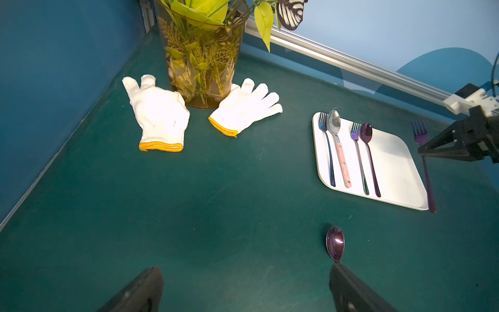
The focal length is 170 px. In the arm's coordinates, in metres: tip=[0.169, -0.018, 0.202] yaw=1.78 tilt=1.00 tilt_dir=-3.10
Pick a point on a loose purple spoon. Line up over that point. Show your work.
Loose purple spoon: pixel (334, 245)
Going straight down, the gripper lands at: (213, 266)
Error right in the picture ≈ 0.205 m
Error up in the picture ≈ 0.029 m
Picture right, in the arm's axes = (cos(yaw), sin(yaw)) = (cos(1.78), sin(1.78)) = (-0.208, 0.978)
Picture up, in the arm's axes = (-sin(yaw), cos(yaw)) = (-0.978, -0.208)
Move = error right · picture right + error up · picture up = 0.205 · (-0.208, 0.978) + 0.029 · (-0.978, -0.208) = (-0.071, 0.194) m
New position = tip + move = (0.169, -0.018) + (-0.071, 0.194) = (0.098, 0.176) m
Distance to move = √((-0.071)² + 0.194²) = 0.207 m
Lined up before the move (within 0.02 m)? 0.207 ≥ 0.02, so no
